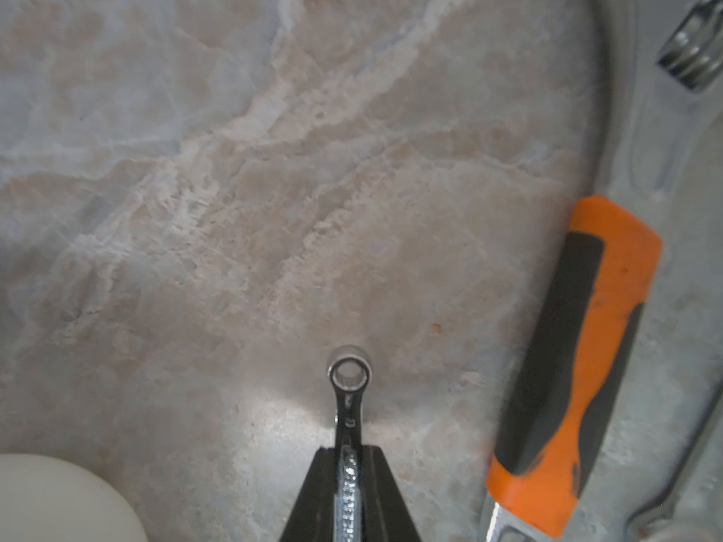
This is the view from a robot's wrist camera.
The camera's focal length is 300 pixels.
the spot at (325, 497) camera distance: 3 in
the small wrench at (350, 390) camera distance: 4 in
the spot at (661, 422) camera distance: 4 in
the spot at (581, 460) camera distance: 4 in
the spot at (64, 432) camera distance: 4 in
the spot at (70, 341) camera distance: 4 in
